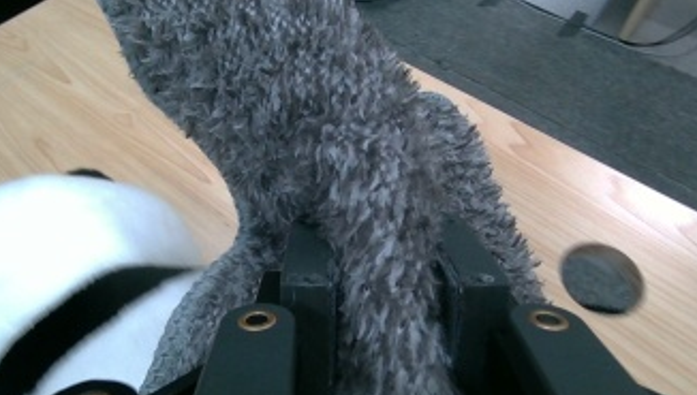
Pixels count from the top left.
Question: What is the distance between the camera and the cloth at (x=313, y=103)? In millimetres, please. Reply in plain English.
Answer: The distance from the camera to the cloth at (x=313, y=103) is 88 mm.

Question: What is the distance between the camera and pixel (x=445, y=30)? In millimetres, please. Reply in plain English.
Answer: The distance from the camera to pixel (x=445, y=30) is 1413 mm.

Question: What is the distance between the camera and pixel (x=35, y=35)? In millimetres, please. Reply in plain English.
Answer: The distance from the camera to pixel (x=35, y=35) is 433 mm.

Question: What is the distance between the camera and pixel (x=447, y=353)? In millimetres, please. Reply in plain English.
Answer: The distance from the camera to pixel (x=447, y=353) is 75 mm.

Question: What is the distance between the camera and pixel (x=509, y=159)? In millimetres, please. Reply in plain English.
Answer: The distance from the camera to pixel (x=509, y=159) is 341 mm.

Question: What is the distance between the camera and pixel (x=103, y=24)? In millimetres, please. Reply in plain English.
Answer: The distance from the camera to pixel (x=103, y=24) is 439 mm.

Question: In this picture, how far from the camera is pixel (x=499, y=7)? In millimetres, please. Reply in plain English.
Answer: Pixel (x=499, y=7) lies at roughly 1473 mm from the camera.

